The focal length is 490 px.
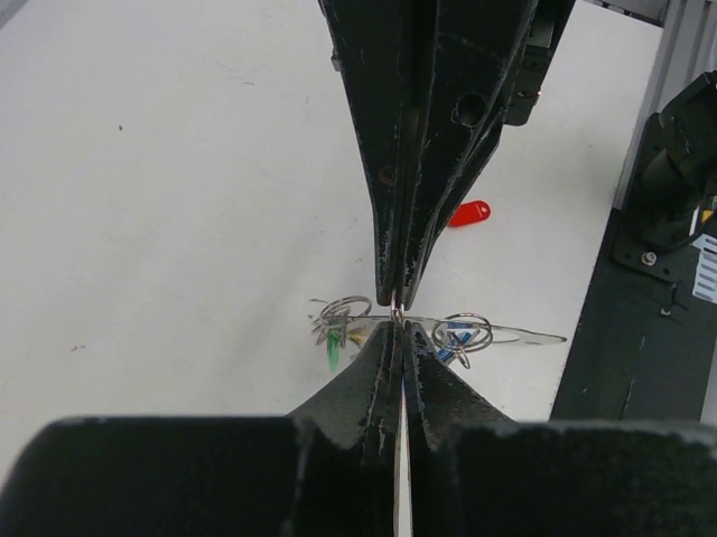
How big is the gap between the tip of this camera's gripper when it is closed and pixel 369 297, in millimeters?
284

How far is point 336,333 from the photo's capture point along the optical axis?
16.45 inches

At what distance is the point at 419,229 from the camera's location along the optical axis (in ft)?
0.46

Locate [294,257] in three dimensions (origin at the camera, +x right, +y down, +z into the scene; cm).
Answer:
(-5.7, -0.9, 44.6)

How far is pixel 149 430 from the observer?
0.115 ft

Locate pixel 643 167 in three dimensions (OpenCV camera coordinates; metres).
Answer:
(0.290, -0.104, 0.468)

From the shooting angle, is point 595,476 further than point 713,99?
No

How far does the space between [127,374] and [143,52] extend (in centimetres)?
33.0

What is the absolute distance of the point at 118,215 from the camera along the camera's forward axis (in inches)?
18.04

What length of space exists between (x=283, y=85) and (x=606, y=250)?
36.3cm

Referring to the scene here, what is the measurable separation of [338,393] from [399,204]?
0.06 m

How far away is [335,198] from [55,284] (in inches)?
9.81

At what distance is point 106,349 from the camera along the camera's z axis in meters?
0.42

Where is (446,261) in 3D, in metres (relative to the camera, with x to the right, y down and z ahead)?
(0.082, -0.007, 0.448)

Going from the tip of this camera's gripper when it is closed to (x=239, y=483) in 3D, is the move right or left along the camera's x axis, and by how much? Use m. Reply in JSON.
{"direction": "left", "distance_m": 0.022}

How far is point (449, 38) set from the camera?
10.7 centimetres

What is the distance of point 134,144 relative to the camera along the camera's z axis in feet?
1.58

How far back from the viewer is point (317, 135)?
48.9 cm

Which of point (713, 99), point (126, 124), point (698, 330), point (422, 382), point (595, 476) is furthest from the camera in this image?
point (126, 124)

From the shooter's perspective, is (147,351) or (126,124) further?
(126,124)

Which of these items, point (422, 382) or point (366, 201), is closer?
point (422, 382)

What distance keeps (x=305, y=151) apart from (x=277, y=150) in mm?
27

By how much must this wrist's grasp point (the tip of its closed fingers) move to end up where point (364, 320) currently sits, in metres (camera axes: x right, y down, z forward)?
(-0.008, 0.025, 0.274)

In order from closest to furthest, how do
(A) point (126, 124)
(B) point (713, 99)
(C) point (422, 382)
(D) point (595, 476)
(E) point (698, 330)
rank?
(D) point (595, 476) < (C) point (422, 382) < (B) point (713, 99) < (E) point (698, 330) < (A) point (126, 124)

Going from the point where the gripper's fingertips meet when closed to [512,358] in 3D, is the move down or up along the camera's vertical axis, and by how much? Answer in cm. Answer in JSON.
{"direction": "down", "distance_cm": 5.9}

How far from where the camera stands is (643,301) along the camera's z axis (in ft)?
1.42

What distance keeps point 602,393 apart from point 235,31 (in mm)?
513
